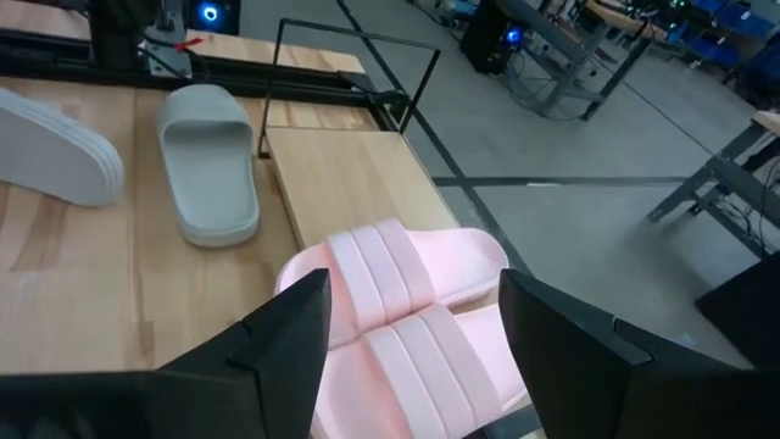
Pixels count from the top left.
You point straight at the pink strap located at (x=434, y=371) after moving 2.2 cm right and 14.6 cm down.
Distance from the fingertips to the pink slide located at (x=402, y=268): 22.5 cm.
